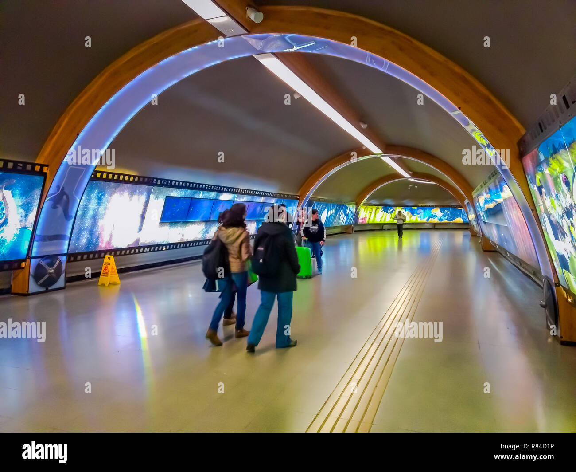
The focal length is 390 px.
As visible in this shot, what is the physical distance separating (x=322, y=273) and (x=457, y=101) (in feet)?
21.5

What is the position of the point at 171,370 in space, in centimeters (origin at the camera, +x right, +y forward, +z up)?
(-130, 438, -150)

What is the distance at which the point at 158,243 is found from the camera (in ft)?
41.5

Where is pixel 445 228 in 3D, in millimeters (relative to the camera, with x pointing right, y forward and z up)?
(17183, 42656, 843)

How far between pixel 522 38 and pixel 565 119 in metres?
1.46

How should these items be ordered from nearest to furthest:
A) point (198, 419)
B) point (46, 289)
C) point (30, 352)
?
point (198, 419) < point (30, 352) < point (46, 289)

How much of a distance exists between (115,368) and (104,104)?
5942 mm

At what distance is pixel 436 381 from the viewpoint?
4.12 metres

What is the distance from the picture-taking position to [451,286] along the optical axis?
9367 mm

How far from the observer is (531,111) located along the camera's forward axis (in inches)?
198

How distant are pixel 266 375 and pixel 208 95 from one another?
8.14 m

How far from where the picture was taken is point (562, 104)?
3369mm

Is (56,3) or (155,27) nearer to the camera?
(56,3)

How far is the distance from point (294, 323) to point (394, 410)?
2.91m

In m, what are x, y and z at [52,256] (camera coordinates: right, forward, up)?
(-5.29, 8.83, -0.46)

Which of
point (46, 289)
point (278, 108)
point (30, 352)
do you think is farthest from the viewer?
point (278, 108)

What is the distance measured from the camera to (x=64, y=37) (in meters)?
6.62

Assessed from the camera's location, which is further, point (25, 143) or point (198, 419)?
point (25, 143)

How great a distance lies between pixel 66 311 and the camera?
22.9 feet

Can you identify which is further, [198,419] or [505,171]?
[505,171]

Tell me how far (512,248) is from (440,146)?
6376 millimetres

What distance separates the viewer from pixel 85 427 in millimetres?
3219

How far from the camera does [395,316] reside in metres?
6.76
